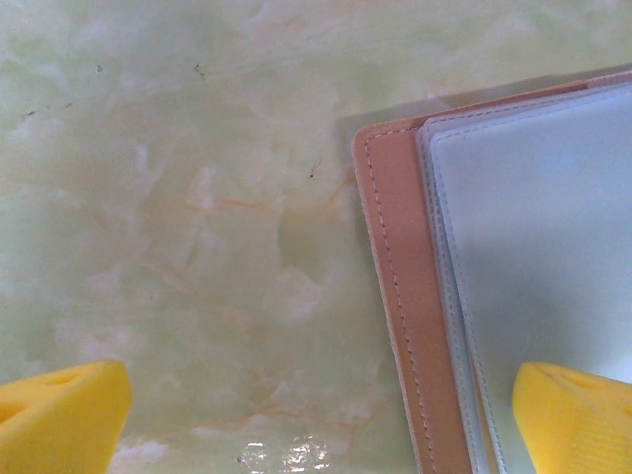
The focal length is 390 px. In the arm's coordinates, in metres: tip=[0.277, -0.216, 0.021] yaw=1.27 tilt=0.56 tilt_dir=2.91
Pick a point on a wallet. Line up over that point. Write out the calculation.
Wallet: pixel (497, 201)
Spot straight below the gripper: (322, 349)
Gap right in the picture ~ 0.041 m
Gap up in the picture ~ 0.039 m
Picture right, in the arm's axes = (cos(yaw), sin(yaw)) = (cos(1.27), sin(1.27)) = (0.296, 0.955)
Picture up, in the arm's axes = (-sin(yaw), cos(yaw)) = (-0.955, 0.296)
Move = gap right * picture right + gap up * picture up = 0.041 * (0.296, 0.955) + 0.039 * (-0.955, 0.296) = (-0.025, 0.051) m
New position = tip + move = (0.277, -0.216) + (-0.025, 0.051) = (0.252, -0.165) m
Distance to move = sqrt((-0.025)**2 + 0.051**2) = 0.057 m
Already lined up (within 0.02 m)? 0.057 >= 0.02, so no
